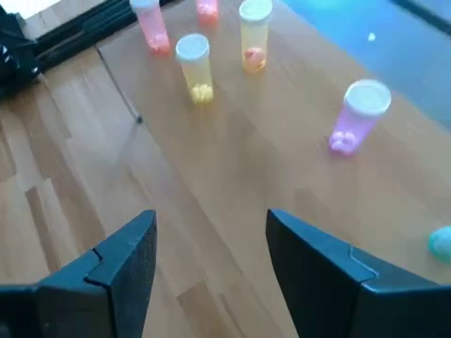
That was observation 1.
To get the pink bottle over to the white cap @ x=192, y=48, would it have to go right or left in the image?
Left.
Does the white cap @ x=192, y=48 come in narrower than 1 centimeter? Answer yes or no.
No.
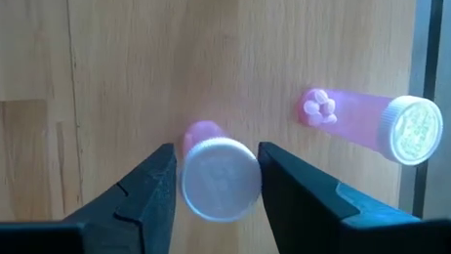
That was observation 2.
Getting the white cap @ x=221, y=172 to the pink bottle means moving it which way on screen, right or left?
Right.
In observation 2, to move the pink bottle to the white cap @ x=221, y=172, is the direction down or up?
Down.
